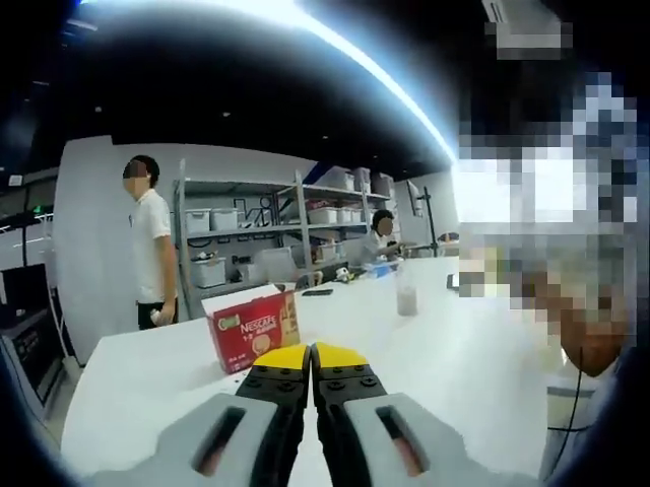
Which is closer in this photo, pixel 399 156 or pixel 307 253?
pixel 307 253

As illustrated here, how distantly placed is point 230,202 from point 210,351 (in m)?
2.470

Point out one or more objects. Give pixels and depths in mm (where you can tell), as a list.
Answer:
- white table (458,356): 351 mm
- white shirt (152,258)
- clear cup (404,300)
- dark phone (315,292): 1164 mm
- red Nescafe box (250,329): 472 mm

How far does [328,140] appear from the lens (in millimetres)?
3265

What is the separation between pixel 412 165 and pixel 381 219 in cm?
378.5

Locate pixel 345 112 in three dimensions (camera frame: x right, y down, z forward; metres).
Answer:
(0.391, -1.833, 2.496)

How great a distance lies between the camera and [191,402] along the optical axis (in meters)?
0.291

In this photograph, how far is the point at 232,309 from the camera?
1.446 ft

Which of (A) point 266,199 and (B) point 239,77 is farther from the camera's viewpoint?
(A) point 266,199

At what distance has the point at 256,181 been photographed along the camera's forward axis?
235.6cm

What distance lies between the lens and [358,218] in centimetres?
370.7

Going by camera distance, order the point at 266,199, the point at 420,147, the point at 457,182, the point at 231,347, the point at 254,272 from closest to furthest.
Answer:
the point at 231,347
the point at 254,272
the point at 266,199
the point at 420,147
the point at 457,182

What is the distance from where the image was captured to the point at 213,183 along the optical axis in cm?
205.5

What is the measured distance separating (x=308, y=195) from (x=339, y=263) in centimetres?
124.0

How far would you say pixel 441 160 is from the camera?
4.611 meters

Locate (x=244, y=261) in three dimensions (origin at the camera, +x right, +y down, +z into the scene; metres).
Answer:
(-0.985, 0.206, 2.772)

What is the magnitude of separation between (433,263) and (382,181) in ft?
12.289

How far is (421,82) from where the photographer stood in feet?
6.042
